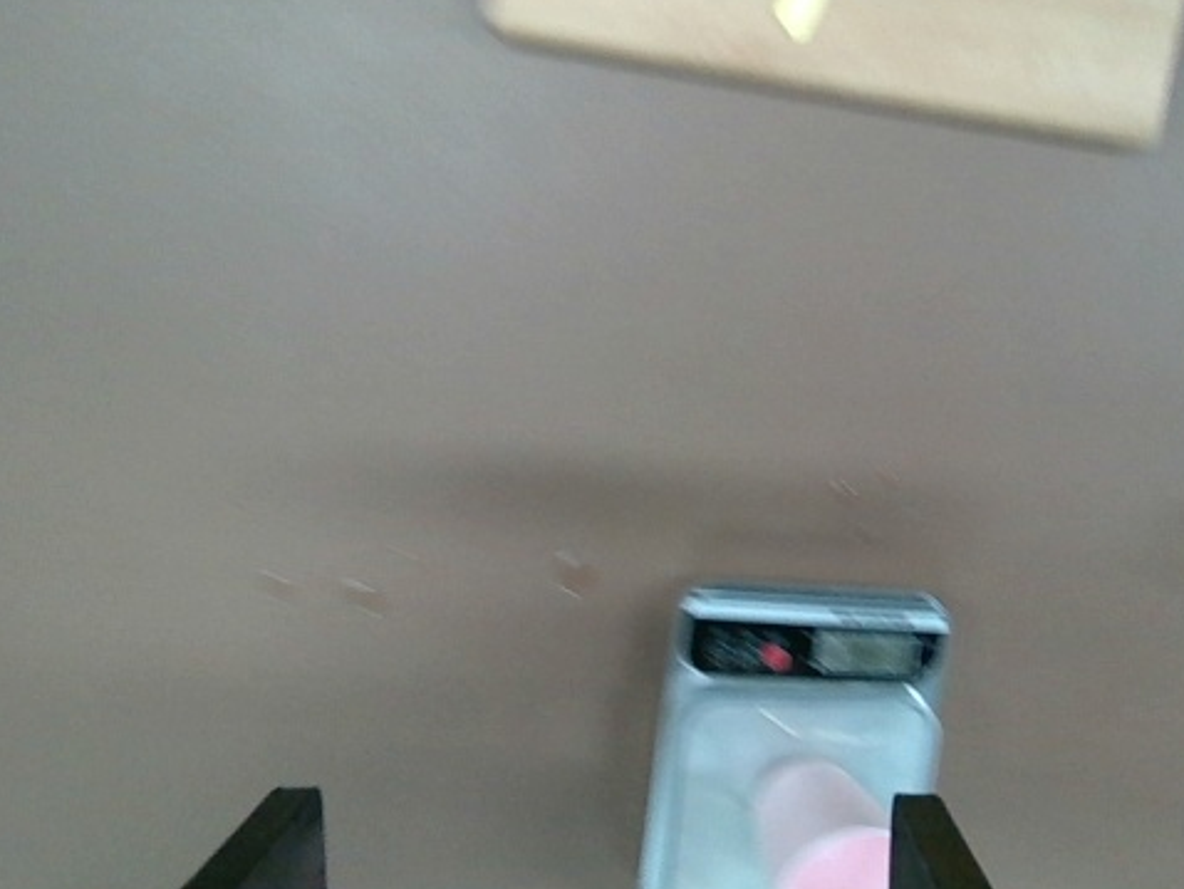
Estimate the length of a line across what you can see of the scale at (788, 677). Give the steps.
True size ≈ 15.0 cm
Edges: (658, 750), (930, 785)
Size in pixels = √((930 - 658)² + (785 - 750)²) = 274 px
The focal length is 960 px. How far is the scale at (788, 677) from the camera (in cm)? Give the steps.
Distance from the camera = focal length · true size / size in pixels = 960 · 15.0 / 274 = 52.6 cm
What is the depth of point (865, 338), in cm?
49.3
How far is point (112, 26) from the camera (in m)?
0.410
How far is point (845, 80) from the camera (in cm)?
45.6
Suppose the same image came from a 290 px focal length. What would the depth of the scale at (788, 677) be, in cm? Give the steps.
Distance from the camera = focal length · true size / size in pixels = 290 · 15.0 / 274 = 15.9 cm
